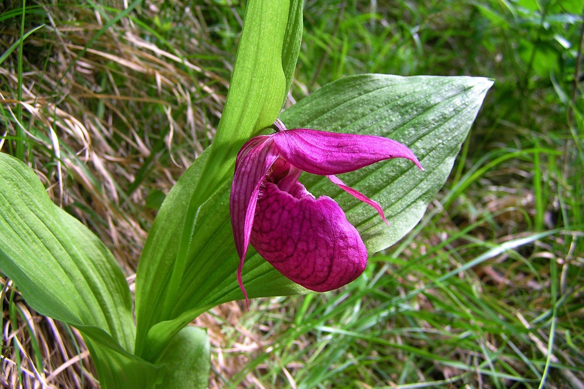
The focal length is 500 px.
- What is the Euclidean distance between the narrow pink petal at (248, 191) and the green leaf in background at (382, 182)?
- The distance of the narrow pink petal at (248, 191) from the green leaf in background at (382, 182) is about 6.4cm.
- At what distance from the camera does the narrow pink petal at (248, 191) appear?
- Relative to the camera, the narrow pink petal at (248, 191) sits at a depth of 14.9cm.
- Is the green leaf in background at (382, 182) more remote from the camera than the spot at (24, 223)?
- yep
- How much is the distance from the spot at (403, 174) to the spot at (378, 109)?
- From the spot at (403, 174) to the spot at (378, 109) it is 2.7cm.
- Camera-to-spot at (378, 109) range?
- Looking through the camera, the spot at (378, 109) is about 19.5cm away.
- Tell me whether the spot at (230, 141) is closer to the camera than the spot at (403, 174).
- yep
- Distance from the spot at (230, 141) to the spot at (24, 223)?
- From the spot at (24, 223) to the spot at (230, 141) it is 7.4cm.
